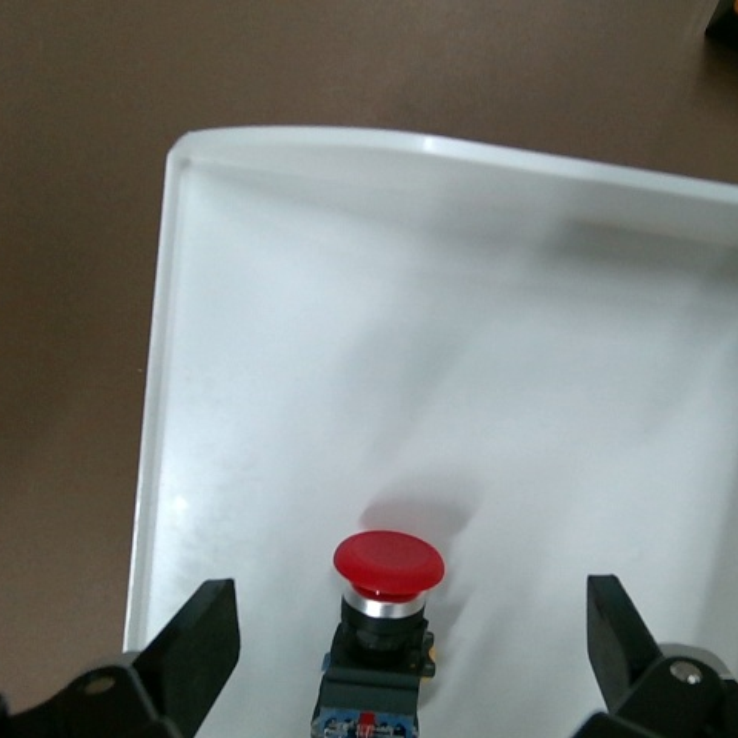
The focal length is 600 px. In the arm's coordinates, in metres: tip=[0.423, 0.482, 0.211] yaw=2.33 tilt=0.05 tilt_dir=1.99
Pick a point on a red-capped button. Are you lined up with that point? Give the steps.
Red-capped button: at (388, 565)
Going straight down, the gripper lands at: (412, 506)
Error right in the image ≈ -0.008 m
Error up in the image ≈ -0.010 m
Image right, in the arm's axes = (cos(yaw), sin(yaw)) = (cos(2.33), sin(2.33)) = (-0.688, 0.725)
Image up, in the arm's axes = (-sin(yaw), cos(yaw)) = (-0.725, -0.688)
Move = error right × image right + error up × image up = -0.008 × (-0.688, 0.725) + (-0.010) × (-0.725, -0.688) = (0.013, 0.001) m
Goal = tip + move = (0.423, 0.482) + (0.013, 0.001) = (0.436, 0.483) m
Length of the move = √(0.013² + 0.001²) = 0.013 m
Lined up (within 0.02 m)? 0.013 < 0.02, so yes
